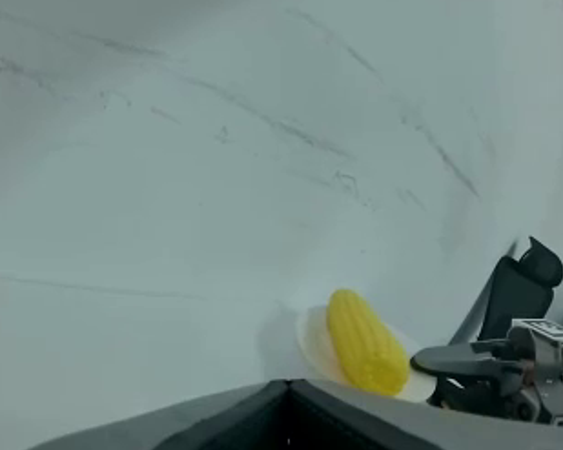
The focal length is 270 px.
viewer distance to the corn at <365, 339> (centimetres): 21
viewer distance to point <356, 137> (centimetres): 33
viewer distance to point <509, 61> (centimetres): 48
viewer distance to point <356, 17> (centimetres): 27
